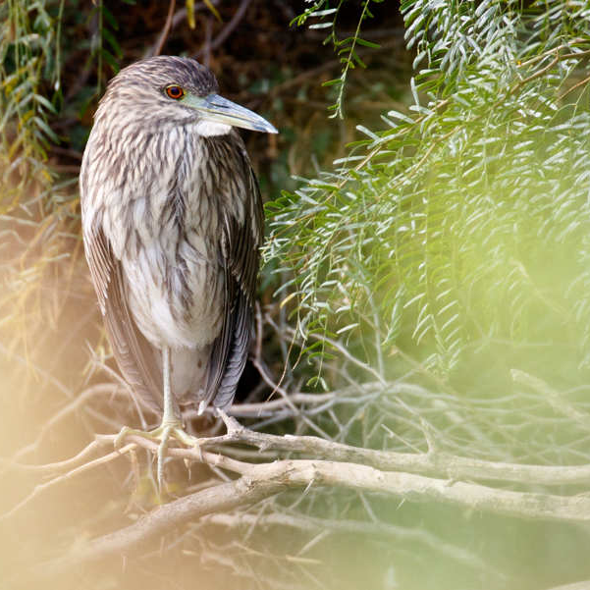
estimated width of the heron near <174, 236> = 6.9 inches
sensor-to-heron near <174, 236> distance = 43.3 inches
